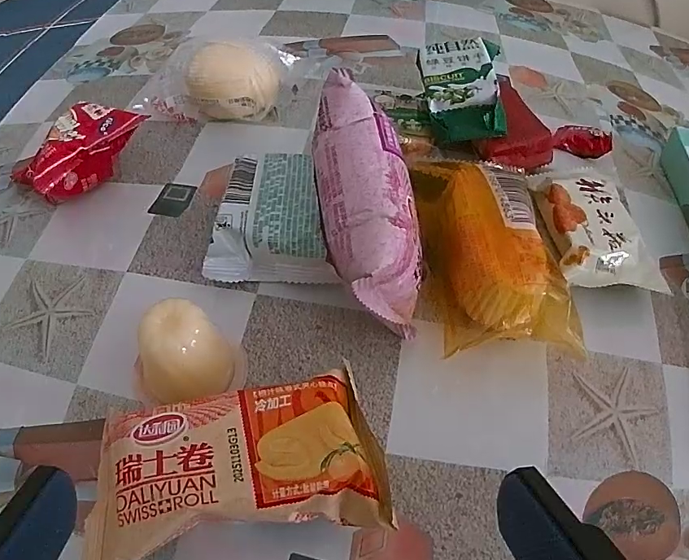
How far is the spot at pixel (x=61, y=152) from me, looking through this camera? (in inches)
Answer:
The spot at pixel (x=61, y=152) has a depth from the camera of 8.8 inches.
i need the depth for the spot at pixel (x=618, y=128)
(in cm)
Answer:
The distance from the camera to the spot at pixel (x=618, y=128) is 32.1 centimetres.
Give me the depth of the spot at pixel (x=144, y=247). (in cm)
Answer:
Seen from the camera, the spot at pixel (x=144, y=247) lies at a depth of 23.7 centimetres.
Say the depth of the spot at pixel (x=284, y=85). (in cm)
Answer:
The estimated depth of the spot at pixel (x=284, y=85) from the camera is 32.7 centimetres.
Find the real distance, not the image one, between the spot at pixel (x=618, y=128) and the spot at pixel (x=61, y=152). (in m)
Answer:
The segment joining the spot at pixel (x=618, y=128) and the spot at pixel (x=61, y=152) has a length of 0.365 metres.
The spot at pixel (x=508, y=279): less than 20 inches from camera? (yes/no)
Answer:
Yes.
